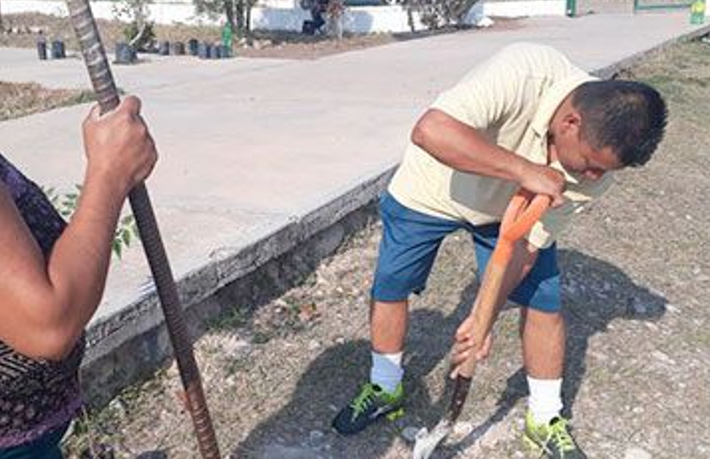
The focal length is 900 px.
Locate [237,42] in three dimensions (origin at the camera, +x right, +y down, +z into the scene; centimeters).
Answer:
(-184, -292, 1405)

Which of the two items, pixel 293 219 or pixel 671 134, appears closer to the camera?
pixel 293 219

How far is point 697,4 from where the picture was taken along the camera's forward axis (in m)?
14.4

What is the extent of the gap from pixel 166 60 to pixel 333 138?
643 centimetres

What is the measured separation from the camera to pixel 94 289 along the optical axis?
3.82 feet

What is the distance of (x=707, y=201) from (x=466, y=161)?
143 inches

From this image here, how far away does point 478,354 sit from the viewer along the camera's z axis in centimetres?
262

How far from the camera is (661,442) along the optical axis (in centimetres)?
305

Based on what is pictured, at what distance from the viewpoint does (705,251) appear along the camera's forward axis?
4.76 meters

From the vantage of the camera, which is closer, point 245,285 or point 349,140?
point 245,285

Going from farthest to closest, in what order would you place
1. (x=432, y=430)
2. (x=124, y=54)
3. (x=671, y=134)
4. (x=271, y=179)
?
1. (x=124, y=54)
2. (x=671, y=134)
3. (x=271, y=179)
4. (x=432, y=430)

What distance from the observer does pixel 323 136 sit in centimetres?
607

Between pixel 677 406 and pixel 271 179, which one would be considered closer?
pixel 677 406

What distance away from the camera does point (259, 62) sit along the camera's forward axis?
37.0ft

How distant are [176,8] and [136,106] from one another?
16.4 meters

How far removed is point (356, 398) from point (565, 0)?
1526 cm

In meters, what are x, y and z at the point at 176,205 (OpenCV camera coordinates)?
(-0.87, -0.12, 4.34)

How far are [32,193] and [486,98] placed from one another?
1561mm

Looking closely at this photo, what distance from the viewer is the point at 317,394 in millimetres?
3237

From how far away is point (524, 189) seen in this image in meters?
2.46

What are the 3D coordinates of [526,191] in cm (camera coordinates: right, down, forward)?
(46, -10, 247)

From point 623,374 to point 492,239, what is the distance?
0.88m

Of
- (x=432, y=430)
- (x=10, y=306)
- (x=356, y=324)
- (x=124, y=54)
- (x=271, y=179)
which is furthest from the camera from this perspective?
(x=124, y=54)
